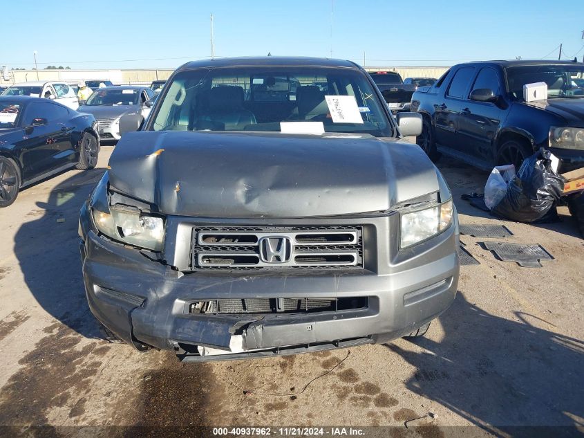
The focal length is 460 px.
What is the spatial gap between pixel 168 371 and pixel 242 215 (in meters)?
1.21

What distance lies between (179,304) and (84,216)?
0.89 m

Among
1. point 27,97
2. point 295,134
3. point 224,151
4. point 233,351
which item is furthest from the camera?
point 27,97

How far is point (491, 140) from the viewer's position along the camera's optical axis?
6531 mm

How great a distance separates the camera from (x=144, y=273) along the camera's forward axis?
2246mm

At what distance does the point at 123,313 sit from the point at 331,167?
1282 millimetres

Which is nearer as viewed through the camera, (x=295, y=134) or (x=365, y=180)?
(x=365, y=180)

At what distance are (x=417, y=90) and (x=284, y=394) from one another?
8.46 meters

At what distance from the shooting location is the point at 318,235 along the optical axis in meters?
2.30

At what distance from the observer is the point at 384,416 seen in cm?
243

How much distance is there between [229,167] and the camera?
2424 mm

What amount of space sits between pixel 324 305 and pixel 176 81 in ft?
7.95

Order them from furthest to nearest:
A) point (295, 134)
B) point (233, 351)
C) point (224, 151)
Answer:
point (295, 134), point (224, 151), point (233, 351)

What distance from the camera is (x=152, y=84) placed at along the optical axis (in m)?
25.4

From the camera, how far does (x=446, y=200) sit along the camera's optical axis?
2559 mm

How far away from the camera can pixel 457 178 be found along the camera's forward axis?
7.84 meters

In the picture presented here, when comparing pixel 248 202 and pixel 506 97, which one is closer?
pixel 248 202

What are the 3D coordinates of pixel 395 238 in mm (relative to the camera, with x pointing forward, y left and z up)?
(2312, -517, -97)

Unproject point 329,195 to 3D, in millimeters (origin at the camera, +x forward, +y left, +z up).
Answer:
(2291, -184, 116)

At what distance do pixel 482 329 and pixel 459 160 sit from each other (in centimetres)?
490

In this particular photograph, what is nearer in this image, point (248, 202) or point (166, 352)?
point (248, 202)

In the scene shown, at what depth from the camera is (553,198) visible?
5.14 m

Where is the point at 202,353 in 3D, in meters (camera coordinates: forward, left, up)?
(2.29, 0.44, -0.67)
